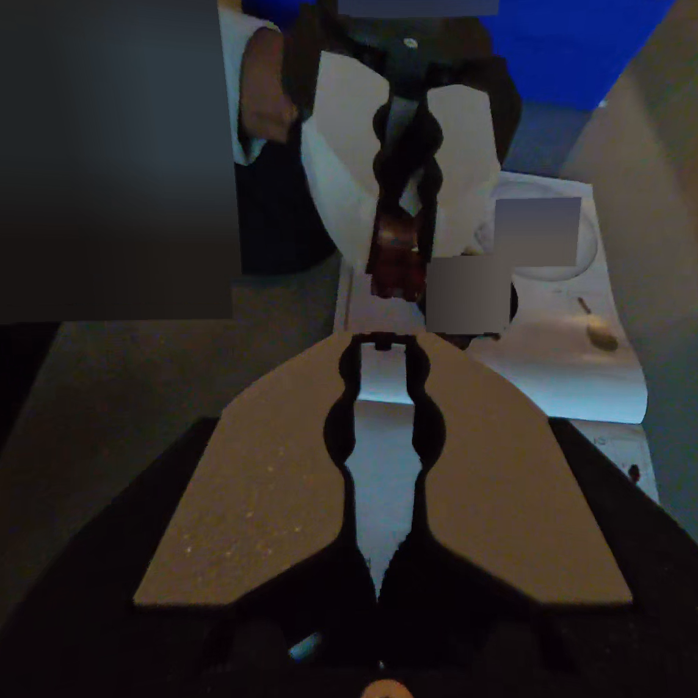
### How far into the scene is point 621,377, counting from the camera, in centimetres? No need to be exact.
26 centimeters

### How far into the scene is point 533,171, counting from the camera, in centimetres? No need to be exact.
36 centimeters

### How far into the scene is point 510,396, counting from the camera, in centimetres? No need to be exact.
10 centimeters

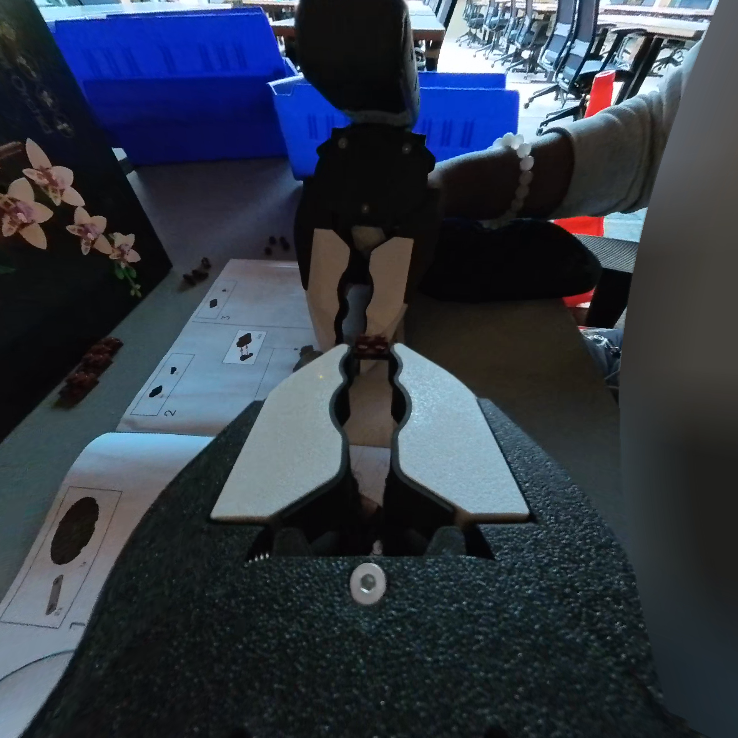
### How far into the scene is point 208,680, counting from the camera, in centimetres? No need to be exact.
4 centimeters

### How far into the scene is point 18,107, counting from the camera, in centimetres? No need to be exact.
17 centimeters

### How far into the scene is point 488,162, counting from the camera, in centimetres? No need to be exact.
26 centimeters

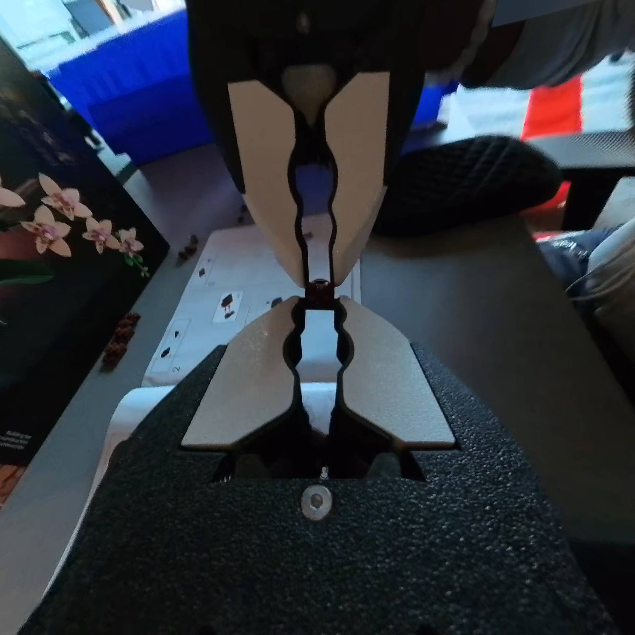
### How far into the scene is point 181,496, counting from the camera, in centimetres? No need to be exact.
5 centimeters

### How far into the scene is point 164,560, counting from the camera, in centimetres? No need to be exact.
4 centimeters

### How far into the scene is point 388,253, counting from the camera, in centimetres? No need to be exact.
25 centimeters

